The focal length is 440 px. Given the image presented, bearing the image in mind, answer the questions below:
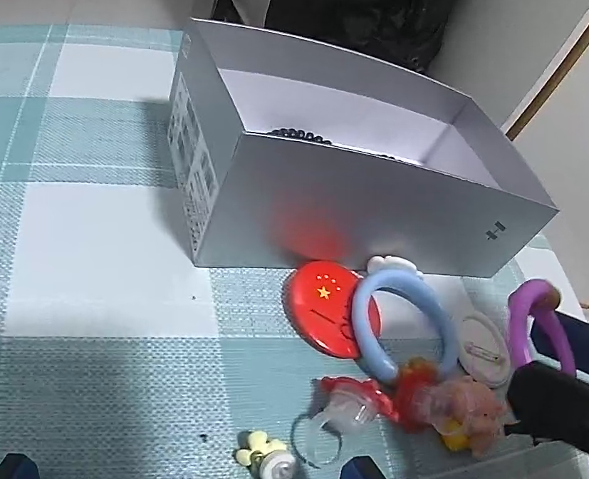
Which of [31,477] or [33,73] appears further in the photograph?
[33,73]

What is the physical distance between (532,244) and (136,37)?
32.1cm

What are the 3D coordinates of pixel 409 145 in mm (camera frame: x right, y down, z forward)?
(77, -64, 282)

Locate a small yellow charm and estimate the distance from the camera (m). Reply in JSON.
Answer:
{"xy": [263, 460], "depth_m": 0.118}

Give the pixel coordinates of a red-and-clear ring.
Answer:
(345,413)

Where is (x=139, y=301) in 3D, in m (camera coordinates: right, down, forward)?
(-0.053, 0.021, 0.144)

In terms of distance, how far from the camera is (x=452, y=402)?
0.151 m

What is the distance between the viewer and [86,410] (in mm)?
111

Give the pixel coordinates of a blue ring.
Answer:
(402, 321)

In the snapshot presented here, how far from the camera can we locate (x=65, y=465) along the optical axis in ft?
0.320

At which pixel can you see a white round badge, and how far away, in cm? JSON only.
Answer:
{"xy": [484, 342], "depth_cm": 20.5}

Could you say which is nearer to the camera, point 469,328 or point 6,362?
point 6,362

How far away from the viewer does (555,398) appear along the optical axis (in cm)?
10.6

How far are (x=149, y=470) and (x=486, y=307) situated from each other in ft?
0.637

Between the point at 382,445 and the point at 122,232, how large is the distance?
0.416 feet

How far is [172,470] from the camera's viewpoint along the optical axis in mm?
111

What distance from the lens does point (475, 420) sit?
15.0 cm

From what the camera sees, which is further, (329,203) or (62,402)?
(329,203)

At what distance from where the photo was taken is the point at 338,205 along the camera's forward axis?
15.9cm

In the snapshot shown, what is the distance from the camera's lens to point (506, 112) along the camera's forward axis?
0.458 meters

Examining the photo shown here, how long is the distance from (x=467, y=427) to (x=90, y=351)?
141 mm

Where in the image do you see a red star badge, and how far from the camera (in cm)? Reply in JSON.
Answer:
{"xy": [324, 306], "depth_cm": 16.8}

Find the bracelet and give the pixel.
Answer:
(543, 316)
